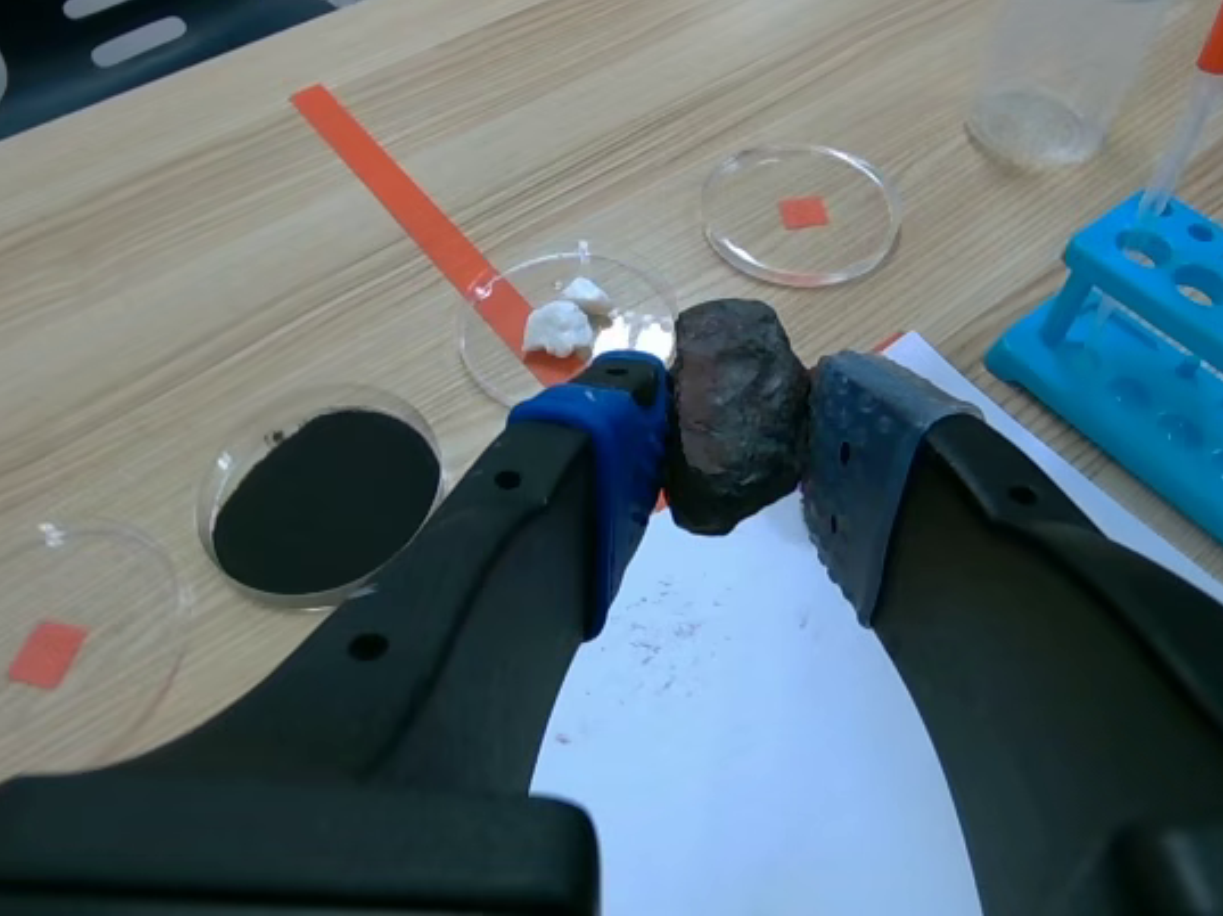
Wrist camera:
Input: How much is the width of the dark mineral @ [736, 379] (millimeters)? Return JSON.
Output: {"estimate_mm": 22}
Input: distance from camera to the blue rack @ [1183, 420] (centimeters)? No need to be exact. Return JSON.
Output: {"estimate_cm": 32}
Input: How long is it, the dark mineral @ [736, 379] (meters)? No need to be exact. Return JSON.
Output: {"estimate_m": 0.04}
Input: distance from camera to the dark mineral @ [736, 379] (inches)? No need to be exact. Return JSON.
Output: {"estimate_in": 6}
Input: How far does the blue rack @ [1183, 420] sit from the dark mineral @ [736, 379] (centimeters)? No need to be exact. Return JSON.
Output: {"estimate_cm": 26}
